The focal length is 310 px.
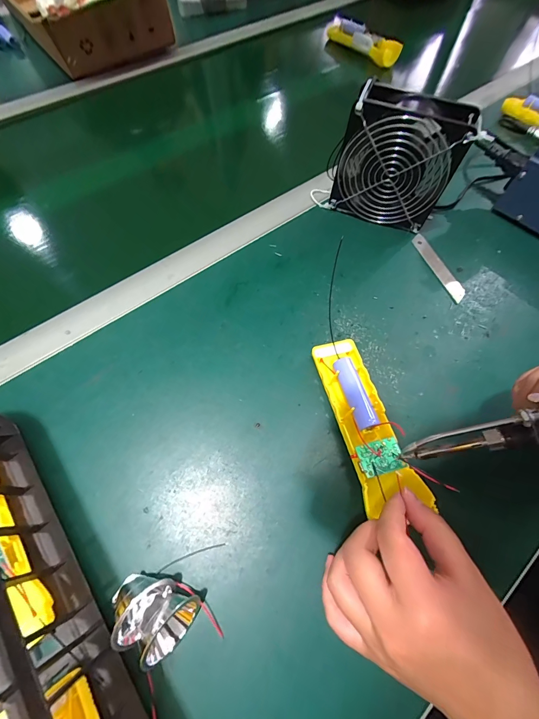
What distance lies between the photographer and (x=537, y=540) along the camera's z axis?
24.6 centimetres

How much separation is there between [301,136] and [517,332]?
1059 mm

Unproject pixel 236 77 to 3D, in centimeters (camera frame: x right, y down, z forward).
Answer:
(-9.7, -81.8, 89.0)

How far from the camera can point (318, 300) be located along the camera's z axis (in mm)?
342

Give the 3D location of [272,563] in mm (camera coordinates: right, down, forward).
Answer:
(2, 158, 238)

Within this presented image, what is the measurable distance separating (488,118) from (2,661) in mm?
823

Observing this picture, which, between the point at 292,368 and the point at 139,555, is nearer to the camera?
the point at 139,555

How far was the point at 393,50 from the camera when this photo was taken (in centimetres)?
55.6

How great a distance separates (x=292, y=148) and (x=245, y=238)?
99.8 cm

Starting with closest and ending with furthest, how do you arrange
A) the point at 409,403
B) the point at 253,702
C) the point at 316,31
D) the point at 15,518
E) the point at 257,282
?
the point at 253,702 → the point at 15,518 → the point at 409,403 → the point at 257,282 → the point at 316,31

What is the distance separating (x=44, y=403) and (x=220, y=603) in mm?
228

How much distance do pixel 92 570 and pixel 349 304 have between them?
33.1 cm

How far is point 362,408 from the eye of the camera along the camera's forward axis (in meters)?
0.260

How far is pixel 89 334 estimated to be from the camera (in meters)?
0.317

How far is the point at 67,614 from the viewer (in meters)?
0.209

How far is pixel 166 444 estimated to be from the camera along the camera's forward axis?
0.275 meters

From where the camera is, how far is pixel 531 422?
0.182m

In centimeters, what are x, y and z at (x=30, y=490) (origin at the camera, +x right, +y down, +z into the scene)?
(-19.0, 10.4, 24.4)

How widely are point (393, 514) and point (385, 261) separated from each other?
284mm

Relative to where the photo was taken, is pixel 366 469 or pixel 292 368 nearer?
pixel 366 469

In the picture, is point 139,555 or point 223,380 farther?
point 223,380

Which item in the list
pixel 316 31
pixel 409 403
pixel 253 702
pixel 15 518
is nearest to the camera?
pixel 253 702

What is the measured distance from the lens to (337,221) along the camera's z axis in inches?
15.75
